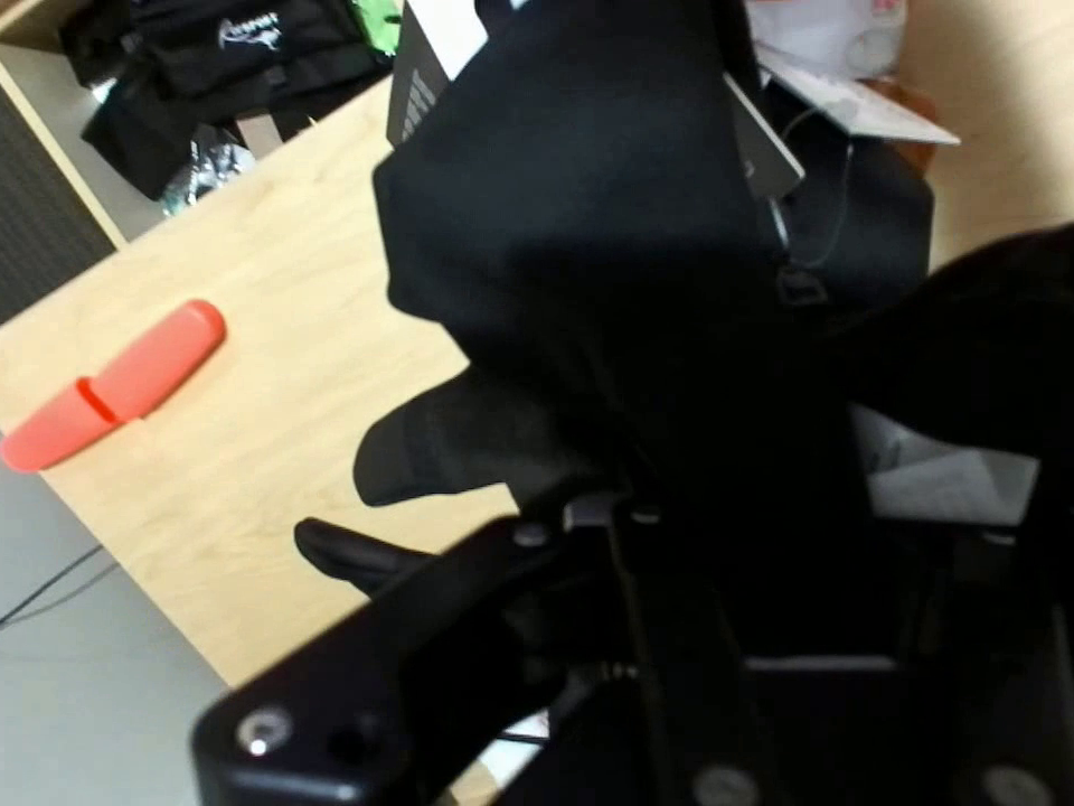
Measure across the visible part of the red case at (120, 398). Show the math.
Actual size ≈ 4.3 cm
Edges: (100, 370), (136, 420)
Size in the image = √((136 − 100)² + (420 − 370)²) = 62 px
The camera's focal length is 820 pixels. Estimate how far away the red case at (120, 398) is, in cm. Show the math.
Depth = focal length × actual size / size in the image = 820 × 4.3 / 62 = 56.9 cm
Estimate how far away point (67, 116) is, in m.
0.69
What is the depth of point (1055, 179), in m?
0.45
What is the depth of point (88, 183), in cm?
68.7
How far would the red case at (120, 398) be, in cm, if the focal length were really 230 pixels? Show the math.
Depth = focal length × actual size / size in the image = 230 × 4.3 / 62 = 16.0 cm
